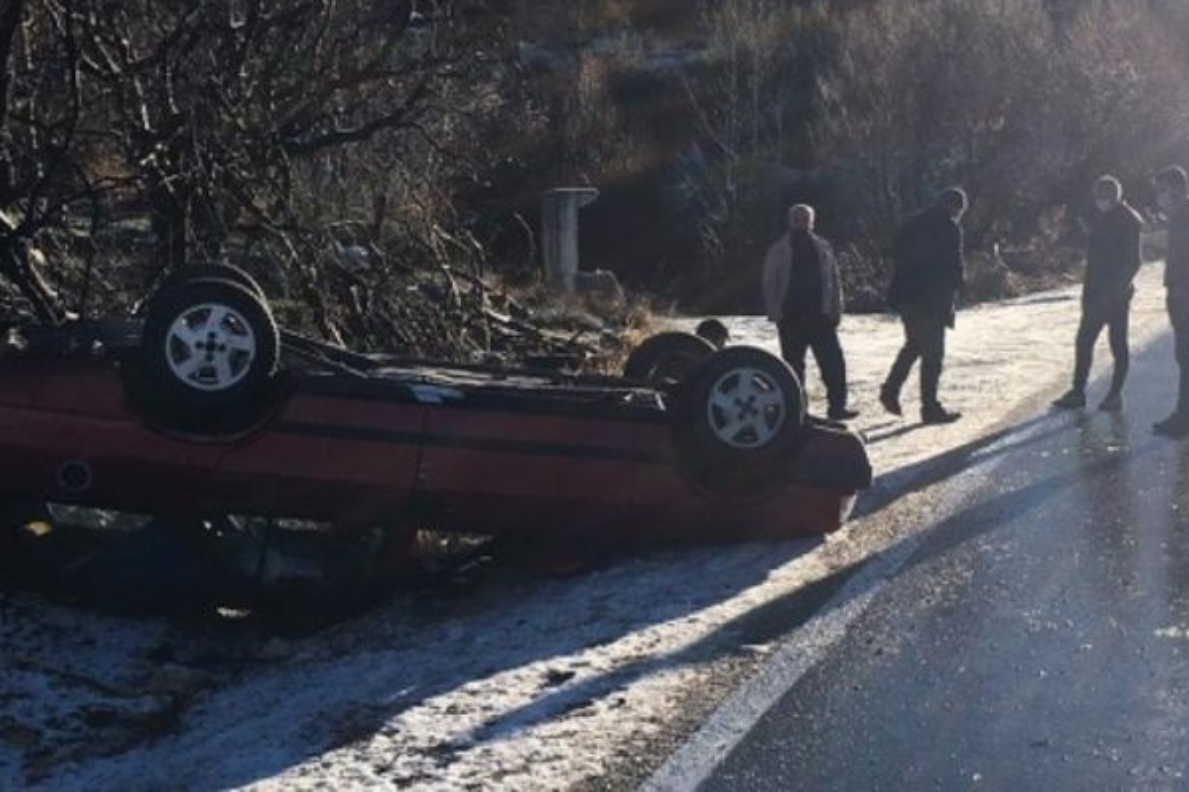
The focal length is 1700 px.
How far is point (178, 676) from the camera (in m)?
6.793
